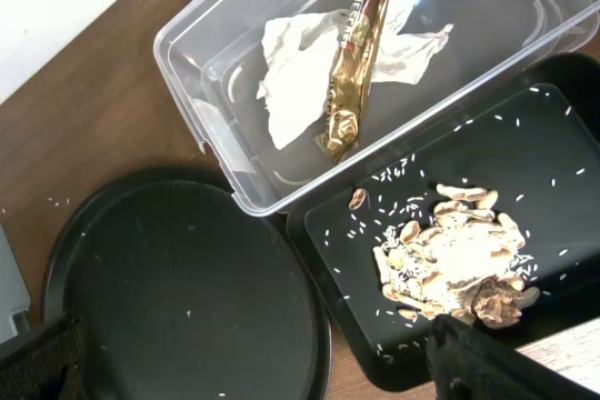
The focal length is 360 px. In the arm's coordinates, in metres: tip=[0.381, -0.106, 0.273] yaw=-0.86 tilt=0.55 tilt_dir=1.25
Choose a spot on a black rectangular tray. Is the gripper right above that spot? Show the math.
Black rectangular tray: pixel (510, 140)
Where the gripper would land: (339, 245)
Gap right in the image ≈ 0.147 m
Gap up in the image ≈ 0.096 m
Image right, in the arm's axes = (cos(yaw), sin(yaw)) = (cos(-0.86), sin(-0.86)) = (0.652, -0.758)
Image up, in the arm's axes = (-sin(yaw), cos(yaw)) = (0.758, 0.652)
Move = gap right × image right + gap up × image up = 0.147 × (0.652, -0.758) + 0.096 × (0.758, 0.652) = (0.169, -0.049) m
Goal = tip + move = (0.381, -0.106) + (0.169, -0.049) = (0.550, -0.155) m
Length of the move = √(0.169² + (-0.049)²) = 0.176 m
Lined up (within 0.02 m)? 0.176 ≥ 0.02, so no
